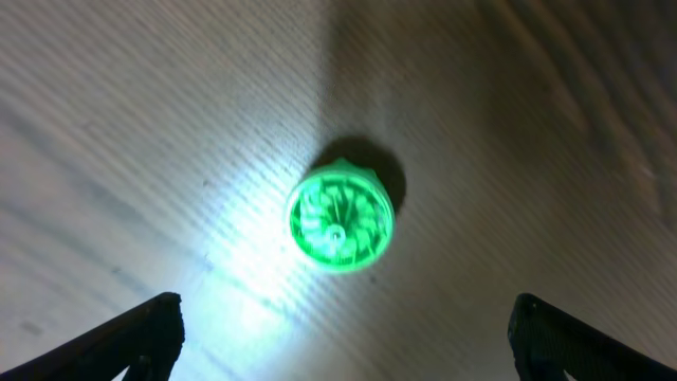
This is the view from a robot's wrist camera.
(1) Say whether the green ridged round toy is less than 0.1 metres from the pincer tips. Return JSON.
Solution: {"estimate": true}
